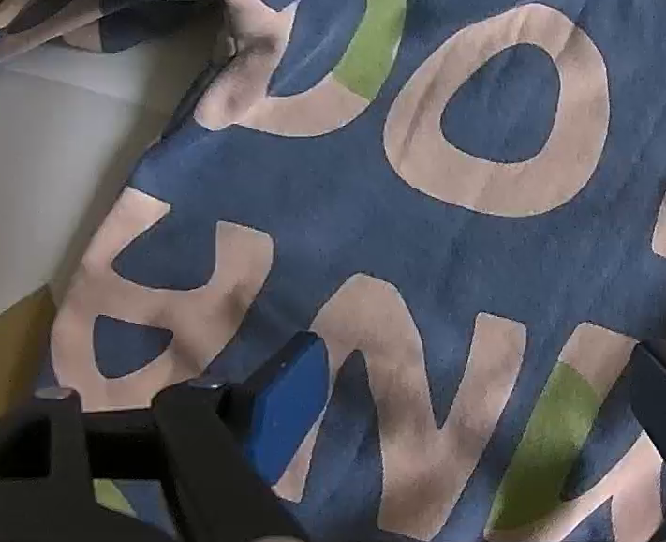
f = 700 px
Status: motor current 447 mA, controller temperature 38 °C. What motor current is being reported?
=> The reported motor current is 447 mA.
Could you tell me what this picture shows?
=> A close view of blue fabric printed with large pale pinkish letters and some green patches, with dark gripper parts at the bottom edge.
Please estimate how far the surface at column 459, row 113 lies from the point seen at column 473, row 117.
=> 0.4 centimetres
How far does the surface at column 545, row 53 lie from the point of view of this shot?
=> It's roughly 18.8 centimetres from the lens.
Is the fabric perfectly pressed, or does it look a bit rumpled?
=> It looks a bit rumpled, with soft creases and folds.
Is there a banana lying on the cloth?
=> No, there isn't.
